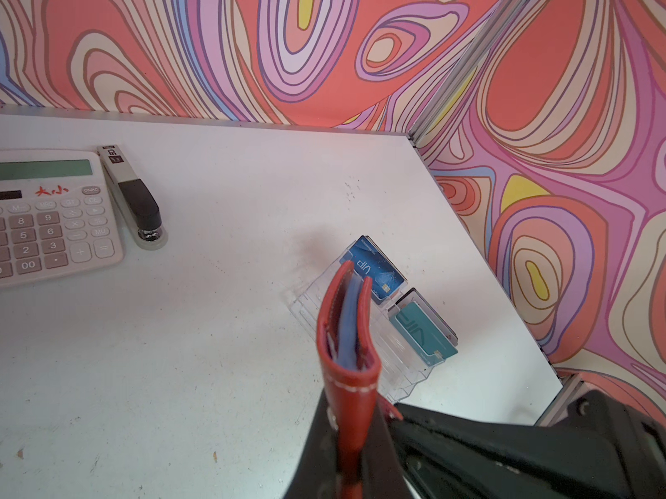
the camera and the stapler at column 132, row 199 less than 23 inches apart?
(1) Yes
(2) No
(1) Yes
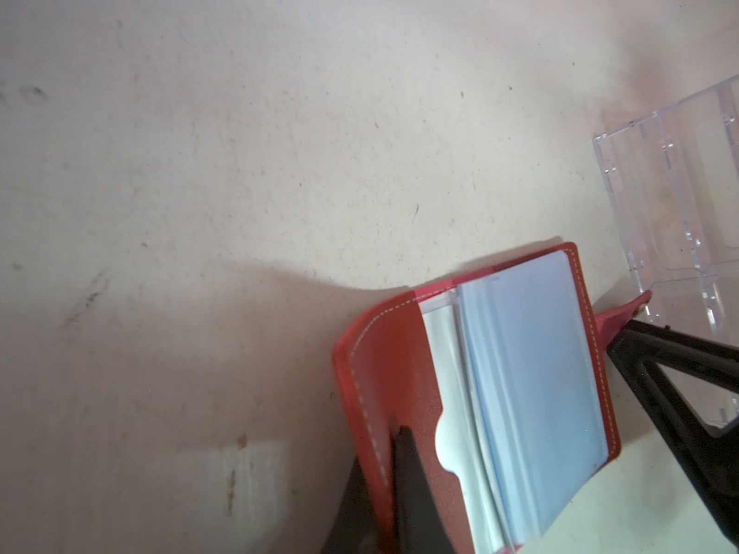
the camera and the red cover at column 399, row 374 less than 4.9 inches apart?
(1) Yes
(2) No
(1) Yes
